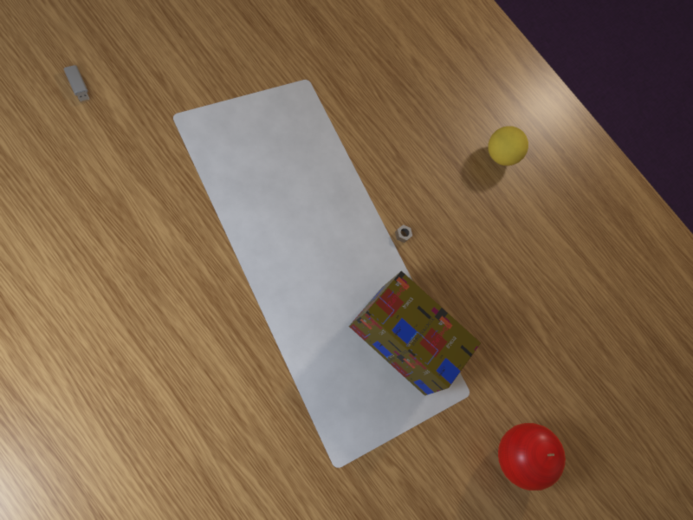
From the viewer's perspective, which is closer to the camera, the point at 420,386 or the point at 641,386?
the point at 420,386

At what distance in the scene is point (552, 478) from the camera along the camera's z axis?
2.339 ft

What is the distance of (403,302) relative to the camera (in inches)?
28.48

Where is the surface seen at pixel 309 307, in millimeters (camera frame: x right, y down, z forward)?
(-45, 58, 763)

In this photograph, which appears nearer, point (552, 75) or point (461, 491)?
point (461, 491)

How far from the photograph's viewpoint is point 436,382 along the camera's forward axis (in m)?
0.717

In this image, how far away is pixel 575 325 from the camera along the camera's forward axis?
0.866 meters

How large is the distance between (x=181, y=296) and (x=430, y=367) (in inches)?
11.79

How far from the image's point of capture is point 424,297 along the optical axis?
0.733 metres

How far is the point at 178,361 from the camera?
27.52 inches

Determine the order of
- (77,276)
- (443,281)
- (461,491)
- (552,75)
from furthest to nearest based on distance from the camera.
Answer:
(552,75) → (443,281) → (461,491) → (77,276)

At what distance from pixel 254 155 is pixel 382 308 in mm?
268

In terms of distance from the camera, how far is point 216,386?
702 mm

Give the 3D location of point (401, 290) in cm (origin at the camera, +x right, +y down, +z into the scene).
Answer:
(6.4, 3.6, 72.7)

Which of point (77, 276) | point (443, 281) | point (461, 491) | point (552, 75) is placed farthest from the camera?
point (552, 75)

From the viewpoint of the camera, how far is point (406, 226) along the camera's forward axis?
2.718 ft

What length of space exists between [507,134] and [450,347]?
335mm

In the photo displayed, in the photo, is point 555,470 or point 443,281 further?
point 443,281

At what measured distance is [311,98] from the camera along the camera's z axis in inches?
33.98

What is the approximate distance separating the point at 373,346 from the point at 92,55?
513mm

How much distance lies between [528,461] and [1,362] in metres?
0.585

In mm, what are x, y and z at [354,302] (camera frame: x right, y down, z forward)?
(10, 54, 782)

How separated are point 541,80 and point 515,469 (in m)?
0.614
